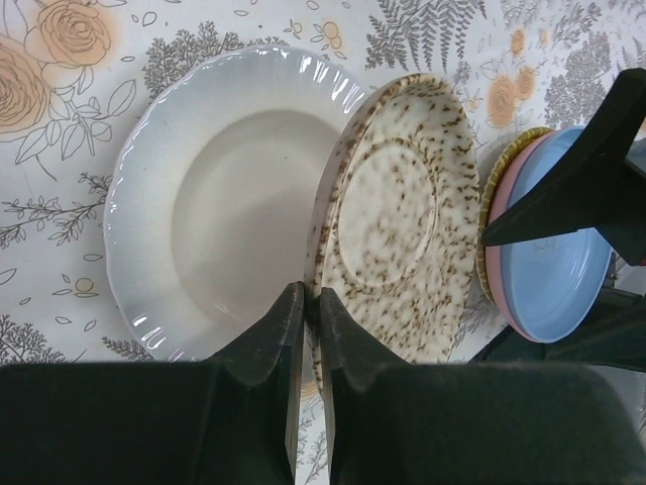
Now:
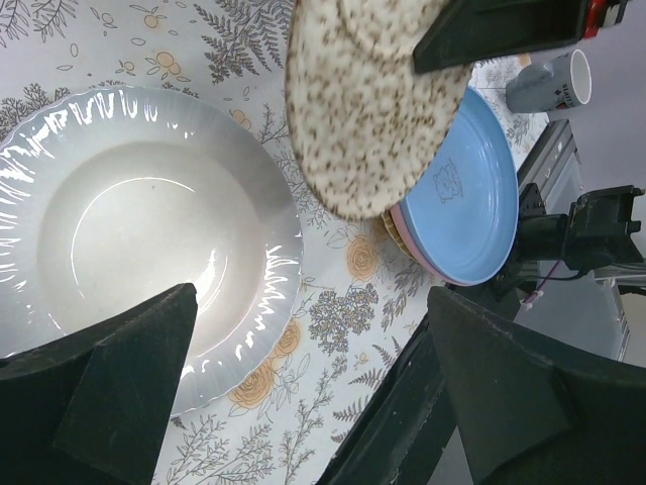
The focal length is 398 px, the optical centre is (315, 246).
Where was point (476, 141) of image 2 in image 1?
hidden
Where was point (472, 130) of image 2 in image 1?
hidden
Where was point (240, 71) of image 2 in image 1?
[393, 62]
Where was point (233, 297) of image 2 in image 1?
hidden
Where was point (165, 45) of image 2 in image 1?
[334, 16]
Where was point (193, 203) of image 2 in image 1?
[313, 183]
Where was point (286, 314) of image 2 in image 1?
hidden
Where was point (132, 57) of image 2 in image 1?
[303, 19]
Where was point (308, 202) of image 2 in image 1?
hidden
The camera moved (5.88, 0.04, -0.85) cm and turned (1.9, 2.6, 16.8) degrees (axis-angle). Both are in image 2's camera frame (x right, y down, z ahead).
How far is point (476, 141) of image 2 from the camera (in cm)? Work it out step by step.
Match in image 1: hidden, so can't triangulate
Depth by eye ~ 42.9 cm
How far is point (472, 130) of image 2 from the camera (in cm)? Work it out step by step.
Match in image 1: hidden, so can't triangulate
Depth by eye ~ 42.5 cm
